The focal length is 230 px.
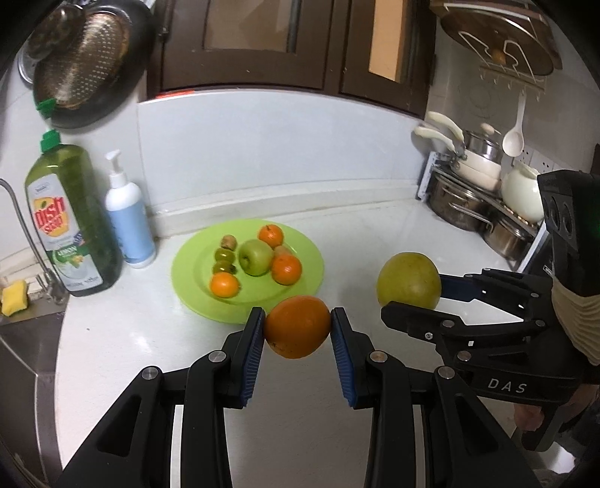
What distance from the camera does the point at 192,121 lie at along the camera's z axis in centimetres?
29.8

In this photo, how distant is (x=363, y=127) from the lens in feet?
1.463

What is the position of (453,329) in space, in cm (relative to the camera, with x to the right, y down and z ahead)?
(8.3, 3.9, 9.8)

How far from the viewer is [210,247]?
0.355 m

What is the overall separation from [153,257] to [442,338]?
38.9 cm

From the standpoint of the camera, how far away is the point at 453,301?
31.9 centimetres

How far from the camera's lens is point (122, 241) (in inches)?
10.63

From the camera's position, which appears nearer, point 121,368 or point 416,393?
point 416,393

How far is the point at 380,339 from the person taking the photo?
0.261 metres

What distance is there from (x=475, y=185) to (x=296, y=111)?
506 millimetres

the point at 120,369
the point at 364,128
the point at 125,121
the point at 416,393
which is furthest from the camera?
the point at 364,128

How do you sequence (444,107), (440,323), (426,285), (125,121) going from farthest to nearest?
(444,107)
(125,121)
(426,285)
(440,323)

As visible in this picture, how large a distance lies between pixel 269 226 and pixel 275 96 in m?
0.232

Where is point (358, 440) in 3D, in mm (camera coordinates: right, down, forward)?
(58, 177, 163)

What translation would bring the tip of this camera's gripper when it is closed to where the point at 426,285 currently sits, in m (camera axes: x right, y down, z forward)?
(0.085, -0.015, 0.002)

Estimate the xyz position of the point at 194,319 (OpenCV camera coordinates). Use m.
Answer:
(-0.127, 0.080, 0.258)

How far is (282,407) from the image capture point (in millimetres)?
189

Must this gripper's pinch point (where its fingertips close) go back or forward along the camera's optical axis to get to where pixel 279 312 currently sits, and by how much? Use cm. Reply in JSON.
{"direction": "back", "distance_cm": 2.3}

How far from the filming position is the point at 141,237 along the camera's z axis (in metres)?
0.289

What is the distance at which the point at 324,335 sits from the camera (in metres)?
0.109

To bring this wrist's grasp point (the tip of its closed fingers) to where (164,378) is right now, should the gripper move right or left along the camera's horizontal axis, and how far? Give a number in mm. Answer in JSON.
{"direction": "left", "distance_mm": 48}

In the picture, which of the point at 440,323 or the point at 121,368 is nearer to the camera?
the point at 440,323

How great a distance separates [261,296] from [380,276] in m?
0.178

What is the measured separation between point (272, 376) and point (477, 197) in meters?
0.639

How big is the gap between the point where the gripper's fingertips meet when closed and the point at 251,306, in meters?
0.156

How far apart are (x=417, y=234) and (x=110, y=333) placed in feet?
1.974

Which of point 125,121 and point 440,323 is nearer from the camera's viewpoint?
point 440,323
